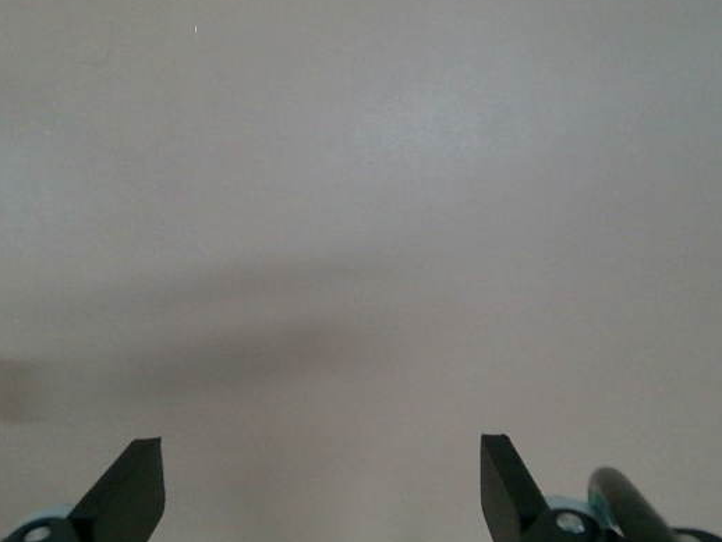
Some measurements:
Question: Given 380 millimetres, is pixel (434, 382) nearer the camera than that? Reply YES or NO.
Answer: NO.

Question: Depth estimate for pixel (453, 502), please. Report lengths in mm. Just the number.
Answer: 665

Question: What depth does the camera see pixel (549, 186) at? Report lengths in mm. Just the number.
Answer: 605

Question: Guess how far pixel (174, 24) is from the lens. Report lengths in mm. Just the number.
Answer: 577

Question: Let me check the distance from pixel (600, 205) to pixel (174, 24). Report lengths in mm. Just the number.
Answer: 515

Question: Camera-to-pixel (6, 519) range? Report lengths in mm. Just the number.
Answer: 668

Question: Camera distance of pixel (600, 205)? Report lengths in mm. Just the number.
Answer: 608

